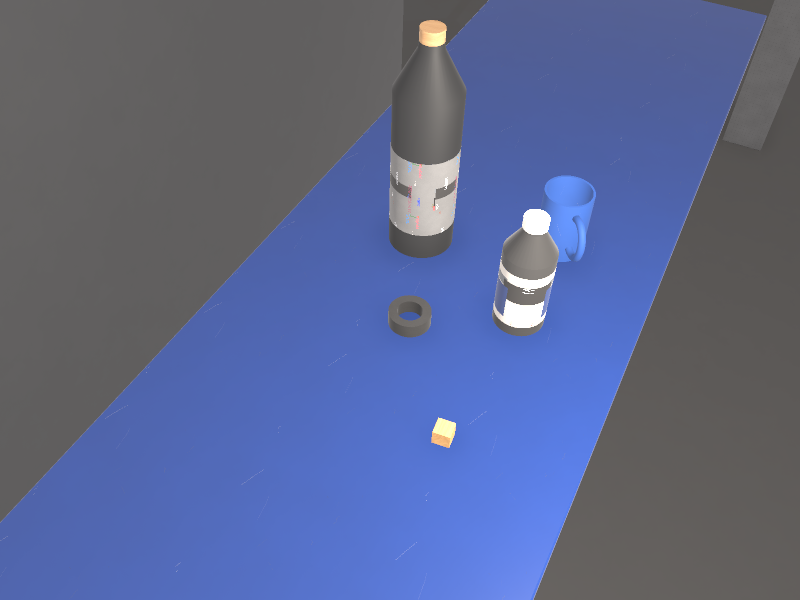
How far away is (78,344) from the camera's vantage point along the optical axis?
130.6 cm

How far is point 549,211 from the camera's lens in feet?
3.466

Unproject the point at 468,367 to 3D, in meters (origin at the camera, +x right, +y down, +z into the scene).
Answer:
(0.081, 0.080, 0.972)

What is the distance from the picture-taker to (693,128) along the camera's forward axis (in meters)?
1.330

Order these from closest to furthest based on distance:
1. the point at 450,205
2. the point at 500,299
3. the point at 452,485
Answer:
the point at 452,485
the point at 500,299
the point at 450,205

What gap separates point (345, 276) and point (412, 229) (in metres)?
0.107

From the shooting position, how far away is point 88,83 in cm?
112.9

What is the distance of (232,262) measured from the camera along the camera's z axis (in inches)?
65.39

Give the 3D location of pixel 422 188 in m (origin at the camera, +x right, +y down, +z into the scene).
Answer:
(0.028, -0.138, 1.015)

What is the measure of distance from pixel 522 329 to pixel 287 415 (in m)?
0.303

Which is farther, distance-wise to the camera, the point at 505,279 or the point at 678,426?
the point at 678,426

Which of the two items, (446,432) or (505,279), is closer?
(446,432)

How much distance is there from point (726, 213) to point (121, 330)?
201.1cm

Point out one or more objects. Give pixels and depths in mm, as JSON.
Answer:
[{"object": "mug", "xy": [569, 218], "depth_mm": 1048}, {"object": "bottle", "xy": [425, 147], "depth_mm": 971}]

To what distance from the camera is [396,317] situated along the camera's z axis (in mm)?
999

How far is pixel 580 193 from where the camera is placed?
108.8 centimetres

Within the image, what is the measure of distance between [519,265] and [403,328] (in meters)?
0.164

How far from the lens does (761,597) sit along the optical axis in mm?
1761
